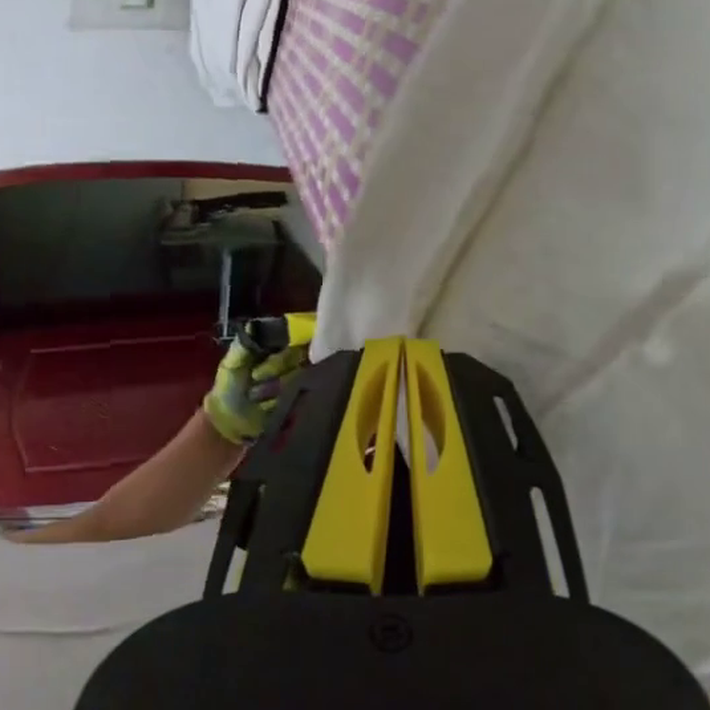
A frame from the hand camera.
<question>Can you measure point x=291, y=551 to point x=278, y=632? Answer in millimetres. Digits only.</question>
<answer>17</answer>
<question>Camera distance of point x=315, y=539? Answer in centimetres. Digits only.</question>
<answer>6.5</answer>
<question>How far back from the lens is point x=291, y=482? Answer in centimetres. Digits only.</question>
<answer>7.5</answer>
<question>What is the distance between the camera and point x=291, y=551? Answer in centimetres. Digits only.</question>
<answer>6.3</answer>
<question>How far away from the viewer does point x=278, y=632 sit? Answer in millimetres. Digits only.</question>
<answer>46</answer>
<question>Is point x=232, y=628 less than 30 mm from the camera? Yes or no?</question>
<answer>no</answer>
